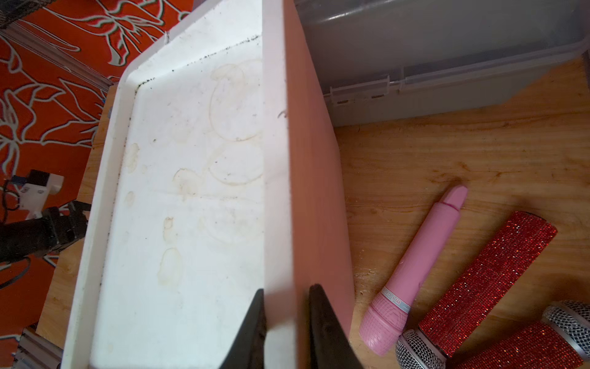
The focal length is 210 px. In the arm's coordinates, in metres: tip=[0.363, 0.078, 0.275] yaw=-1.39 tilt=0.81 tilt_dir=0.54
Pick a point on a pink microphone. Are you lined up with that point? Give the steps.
Pink microphone: at (384, 320)
Where the gripper would land if lowered vertically: (291, 298)
Offset right in the picture ≈ 0.043 m
Offset up in the picture ≈ -0.064 m
Picture right, in the arm's axes = (cos(yaw), sin(yaw)) = (cos(-1.39), sin(-1.39)) = (0.180, -0.984)
Picture up, in the arm's axes = (-sin(yaw), cos(yaw)) = (0.984, 0.180)
Move = offset right * picture right + offset up * picture up = 0.043 * (0.180, -0.984) + (-0.064) * (0.984, 0.180) = (-0.055, -0.054) m
Goal = tip + move = (0.363, 0.078) + (-0.055, -0.054) = (0.308, 0.024) m
Distance to move = sqrt((-0.055)^2 + (-0.054)^2) = 0.077 m
Lined up (within 0.02 m)? 0.077 >= 0.02, so no
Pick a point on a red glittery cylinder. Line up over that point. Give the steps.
Red glittery cylinder: at (517, 244)
Where the gripper would land if lowered vertically: (291, 298)
Offset right in the picture ≈ 0.197 m
Offset up in the picture ≈ 0.024 m
Picture right, in the arm's axes = (cos(yaw), sin(yaw)) = (cos(-1.39), sin(-1.39)) = (0.180, -0.984)
Picture up, in the arm's axes = (-sin(yaw), cos(yaw)) = (0.984, 0.180)
Move = offset right * picture right + offset up * picture up = 0.197 * (0.180, -0.984) + 0.024 * (0.984, 0.180) = (0.059, -0.190) m
Goal = tip + move = (0.363, 0.078) + (0.059, -0.190) = (0.422, -0.112) m
Distance to move = sqrt(0.059^2 + (-0.190)^2) = 0.199 m
Lined up before the move (within 0.02 m)? 0.199 >= 0.02, so no
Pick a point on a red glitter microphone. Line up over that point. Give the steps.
Red glitter microphone: at (535, 341)
Where the gripper would land if lowered vertically: (291, 298)
Offset right in the picture ≈ 0.195 m
Offset up in the picture ≈ -0.070 m
Picture right, in the arm's axes = (cos(yaw), sin(yaw)) = (cos(-1.39), sin(-1.39)) = (0.180, -0.984)
Picture up, in the arm's axes = (-sin(yaw), cos(yaw)) = (0.984, 0.180)
Move = offset right * picture right + offset up * picture up = 0.195 * (0.180, -0.984) + (-0.070) * (0.984, 0.180) = (-0.034, -0.204) m
Goal = tip + move = (0.363, 0.078) + (-0.034, -0.204) = (0.329, -0.126) m
Distance to move = sqrt((-0.034)^2 + (-0.204)^2) = 0.207 m
Lined up before the move (within 0.02 m)? 0.207 >= 0.02, so no
